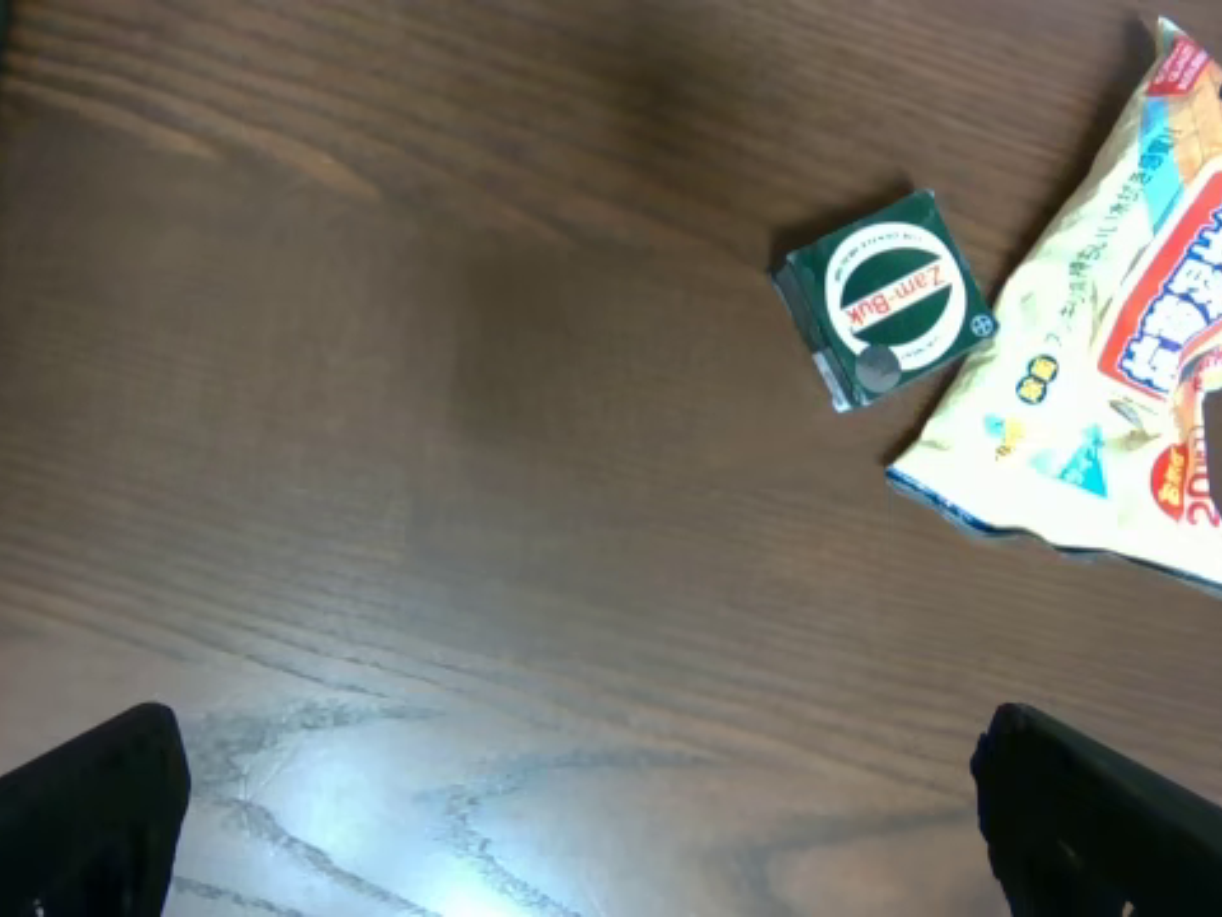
Query: Width across the teal packet @ (877,284), please. Answer in m.
Result: Best guess: 0.067 meters.
Query: How far does the snack bag @ (1205,263) lie from the point of view of this shot in m?
Result: 0.283 meters.
Query: Distance of the teal packet @ (877,284) from the lens in m?
Result: The teal packet @ (877,284) sits about 0.306 meters away.
